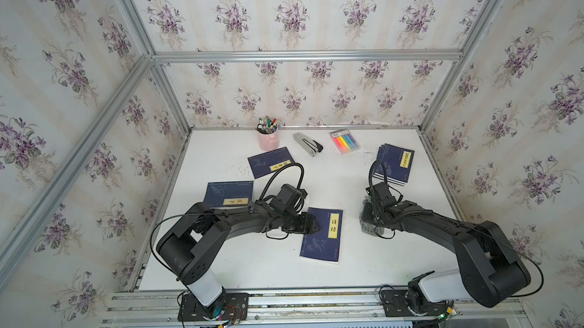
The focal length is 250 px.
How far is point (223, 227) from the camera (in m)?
0.474
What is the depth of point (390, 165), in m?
1.067
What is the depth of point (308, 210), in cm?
94.7
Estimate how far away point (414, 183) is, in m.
1.026
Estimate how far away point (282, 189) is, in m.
0.740
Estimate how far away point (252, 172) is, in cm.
106.3
